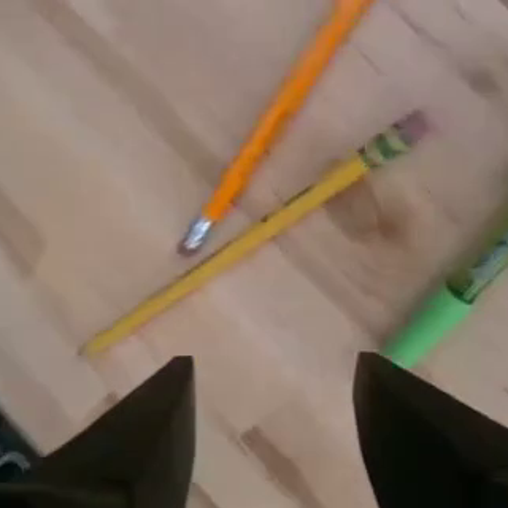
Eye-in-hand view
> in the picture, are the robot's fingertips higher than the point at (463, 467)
Yes.
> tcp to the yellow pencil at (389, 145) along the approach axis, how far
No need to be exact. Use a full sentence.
Measured along the approach axis, the fingertips are short of the yellow pencil at (389, 145) by 0.06 m.
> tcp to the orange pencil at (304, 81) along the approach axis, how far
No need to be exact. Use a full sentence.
Measured along the approach axis, the fingertips are short of the orange pencil at (304, 81) by 0.07 m.
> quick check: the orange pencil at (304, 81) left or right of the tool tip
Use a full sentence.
The orange pencil at (304, 81) lies to the gripper's right.
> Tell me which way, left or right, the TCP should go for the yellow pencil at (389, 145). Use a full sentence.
Relative to the end effector, the yellow pencil at (389, 145) falls on the right.
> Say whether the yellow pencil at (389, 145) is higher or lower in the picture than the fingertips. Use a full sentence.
The yellow pencil at (389, 145) is higher in the picture.
